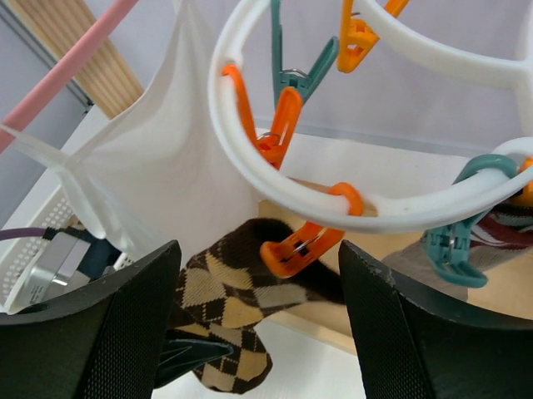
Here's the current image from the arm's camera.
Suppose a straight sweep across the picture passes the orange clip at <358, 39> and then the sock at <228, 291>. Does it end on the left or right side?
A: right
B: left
B
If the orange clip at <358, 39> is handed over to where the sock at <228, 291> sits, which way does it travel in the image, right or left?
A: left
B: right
A
